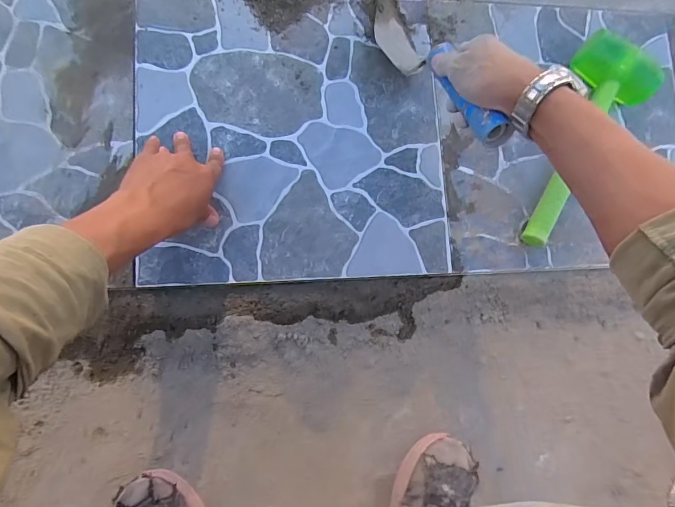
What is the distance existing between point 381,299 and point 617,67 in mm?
453

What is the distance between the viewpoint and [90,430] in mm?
466

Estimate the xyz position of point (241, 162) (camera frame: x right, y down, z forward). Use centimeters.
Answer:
(-12.3, -11.6, 51.2)

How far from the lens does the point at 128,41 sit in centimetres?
51.6

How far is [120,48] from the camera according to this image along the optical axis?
51.2cm

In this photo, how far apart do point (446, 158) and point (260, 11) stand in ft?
1.061

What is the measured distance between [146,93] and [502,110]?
42.4cm

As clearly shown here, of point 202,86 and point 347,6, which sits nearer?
point 202,86

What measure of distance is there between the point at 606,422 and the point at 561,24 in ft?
1.931

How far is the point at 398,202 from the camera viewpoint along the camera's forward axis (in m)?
0.542

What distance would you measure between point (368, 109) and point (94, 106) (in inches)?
13.80

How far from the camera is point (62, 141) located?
19.04 inches

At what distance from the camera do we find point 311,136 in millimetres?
536

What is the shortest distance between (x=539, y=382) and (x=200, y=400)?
46.6cm

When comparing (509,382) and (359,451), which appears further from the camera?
(509,382)

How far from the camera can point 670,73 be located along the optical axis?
2.110 ft

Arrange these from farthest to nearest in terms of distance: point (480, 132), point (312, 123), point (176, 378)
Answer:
point (312, 123)
point (176, 378)
point (480, 132)

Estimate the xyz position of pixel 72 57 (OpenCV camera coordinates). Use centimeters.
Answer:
(-33.3, -24.5, 50.0)

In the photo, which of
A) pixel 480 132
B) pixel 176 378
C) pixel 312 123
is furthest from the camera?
pixel 312 123

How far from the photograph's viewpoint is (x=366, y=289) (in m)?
0.528

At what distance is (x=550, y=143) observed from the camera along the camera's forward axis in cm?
35.1

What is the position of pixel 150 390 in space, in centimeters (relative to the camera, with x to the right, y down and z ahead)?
(-23.3, 17.0, 48.5)

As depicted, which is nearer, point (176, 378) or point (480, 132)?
point (480, 132)
